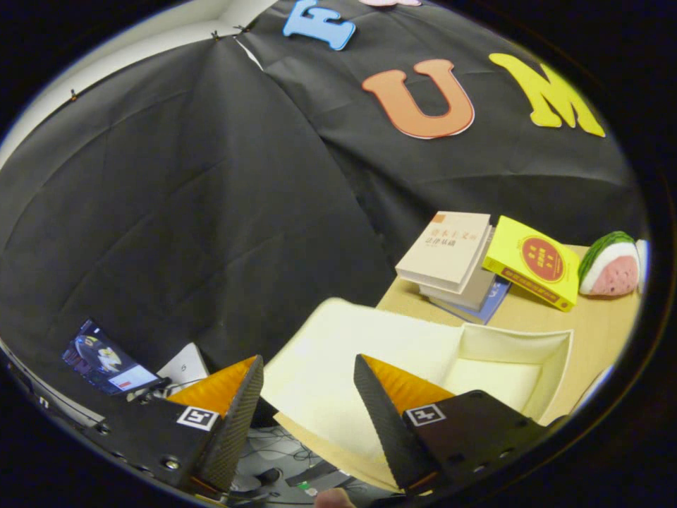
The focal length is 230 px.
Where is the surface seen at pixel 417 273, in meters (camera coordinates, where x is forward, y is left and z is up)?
(0.508, -0.185, -0.051)

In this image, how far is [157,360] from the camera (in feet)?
2.09

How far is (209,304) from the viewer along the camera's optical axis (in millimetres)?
724

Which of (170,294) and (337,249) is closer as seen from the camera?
(170,294)

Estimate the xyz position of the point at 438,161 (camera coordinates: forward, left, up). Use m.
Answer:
(0.646, -0.344, 0.348)

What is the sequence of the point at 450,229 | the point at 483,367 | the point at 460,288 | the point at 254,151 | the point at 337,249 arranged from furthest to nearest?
1. the point at 337,249
2. the point at 254,151
3. the point at 450,229
4. the point at 460,288
5. the point at 483,367

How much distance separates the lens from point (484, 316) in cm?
41.0

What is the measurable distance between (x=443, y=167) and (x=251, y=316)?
3.093 feet

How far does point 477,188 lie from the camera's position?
61.8cm

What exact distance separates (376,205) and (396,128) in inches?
15.26

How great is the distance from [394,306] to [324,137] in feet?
2.46

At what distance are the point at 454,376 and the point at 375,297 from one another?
2.620 feet

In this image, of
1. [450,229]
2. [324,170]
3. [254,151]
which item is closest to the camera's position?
[450,229]

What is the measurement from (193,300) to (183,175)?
510 millimetres

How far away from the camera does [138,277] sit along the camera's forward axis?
541mm

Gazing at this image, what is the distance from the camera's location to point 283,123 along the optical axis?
2.287ft

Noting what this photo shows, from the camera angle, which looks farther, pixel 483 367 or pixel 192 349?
pixel 192 349

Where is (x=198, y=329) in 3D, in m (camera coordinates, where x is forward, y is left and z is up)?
(0.720, 0.539, -0.340)

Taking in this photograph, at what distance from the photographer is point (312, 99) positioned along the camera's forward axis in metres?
0.68

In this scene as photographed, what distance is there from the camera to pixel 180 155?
0.53 m

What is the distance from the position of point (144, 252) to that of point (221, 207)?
32.3cm

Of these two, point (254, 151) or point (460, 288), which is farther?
point (254, 151)

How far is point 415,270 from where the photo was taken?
0.51m
